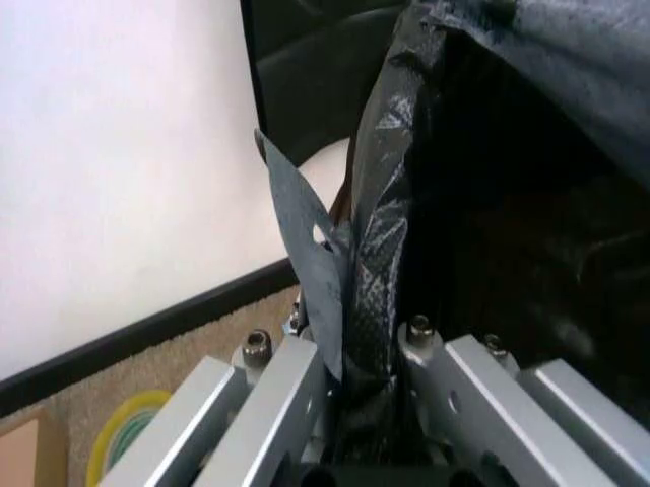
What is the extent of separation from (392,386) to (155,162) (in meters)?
0.354

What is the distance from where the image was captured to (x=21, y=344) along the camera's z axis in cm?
41.6

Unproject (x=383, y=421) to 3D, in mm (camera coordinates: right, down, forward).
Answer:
(17, 37, 93)

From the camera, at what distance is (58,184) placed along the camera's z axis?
329 millimetres

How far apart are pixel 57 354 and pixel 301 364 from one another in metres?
0.530

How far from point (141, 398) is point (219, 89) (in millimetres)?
325

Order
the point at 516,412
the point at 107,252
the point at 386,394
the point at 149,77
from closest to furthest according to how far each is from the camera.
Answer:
the point at 516,412 < the point at 386,394 < the point at 149,77 < the point at 107,252

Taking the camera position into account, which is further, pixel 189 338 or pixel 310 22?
pixel 189 338

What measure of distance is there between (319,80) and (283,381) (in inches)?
12.69

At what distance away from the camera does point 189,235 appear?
0.444 metres

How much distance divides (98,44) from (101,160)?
0.298 ft

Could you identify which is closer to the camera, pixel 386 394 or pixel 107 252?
pixel 386 394

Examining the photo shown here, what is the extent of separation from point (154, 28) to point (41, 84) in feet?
0.333

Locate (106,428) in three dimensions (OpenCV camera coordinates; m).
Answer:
(-0.280, 0.175, 0.421)

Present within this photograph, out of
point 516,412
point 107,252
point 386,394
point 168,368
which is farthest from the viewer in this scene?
point 168,368

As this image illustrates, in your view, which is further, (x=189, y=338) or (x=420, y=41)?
(x=189, y=338)

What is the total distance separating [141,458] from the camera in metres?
0.061

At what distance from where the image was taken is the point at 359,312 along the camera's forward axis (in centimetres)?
9.7

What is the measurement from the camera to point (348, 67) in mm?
363

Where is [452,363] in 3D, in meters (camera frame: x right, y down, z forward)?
(0.031, 0.021, 0.079)

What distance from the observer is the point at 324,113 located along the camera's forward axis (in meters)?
0.382

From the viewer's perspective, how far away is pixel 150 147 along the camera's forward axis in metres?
0.351

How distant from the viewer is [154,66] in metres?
0.310
